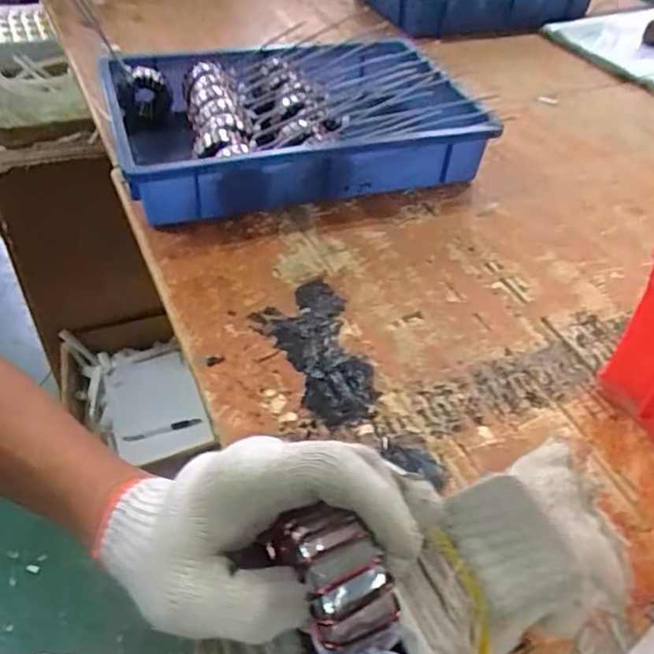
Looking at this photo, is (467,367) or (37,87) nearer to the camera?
(467,367)

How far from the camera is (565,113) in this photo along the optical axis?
0.942 m

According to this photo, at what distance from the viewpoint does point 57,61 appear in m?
1.305

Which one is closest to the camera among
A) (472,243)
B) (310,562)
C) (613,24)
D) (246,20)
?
(310,562)

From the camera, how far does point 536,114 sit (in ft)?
3.086

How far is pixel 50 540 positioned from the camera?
47.47 inches

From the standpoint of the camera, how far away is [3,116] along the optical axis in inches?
46.93

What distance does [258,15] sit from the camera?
3.434 ft

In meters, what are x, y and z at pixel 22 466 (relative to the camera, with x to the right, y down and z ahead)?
(-0.166, 0.076, 0.336)

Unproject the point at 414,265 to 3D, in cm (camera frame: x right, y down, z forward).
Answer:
(9.0, -6.3, 64.3)

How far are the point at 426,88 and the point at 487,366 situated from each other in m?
0.384

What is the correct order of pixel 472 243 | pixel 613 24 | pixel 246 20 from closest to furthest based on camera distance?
pixel 472 243
pixel 246 20
pixel 613 24

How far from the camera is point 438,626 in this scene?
0.277m

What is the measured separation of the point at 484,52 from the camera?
1075 millimetres

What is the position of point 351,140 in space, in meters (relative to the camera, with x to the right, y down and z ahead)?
(0.027, -0.201, 0.668)

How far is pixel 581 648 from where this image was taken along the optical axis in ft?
1.283

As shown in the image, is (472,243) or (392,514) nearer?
(392,514)

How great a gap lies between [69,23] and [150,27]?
0.145 meters

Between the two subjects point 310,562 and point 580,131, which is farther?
point 580,131

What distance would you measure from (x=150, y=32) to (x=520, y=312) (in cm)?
82.4

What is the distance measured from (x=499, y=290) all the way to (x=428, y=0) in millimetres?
615

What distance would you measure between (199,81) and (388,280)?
1.125 ft
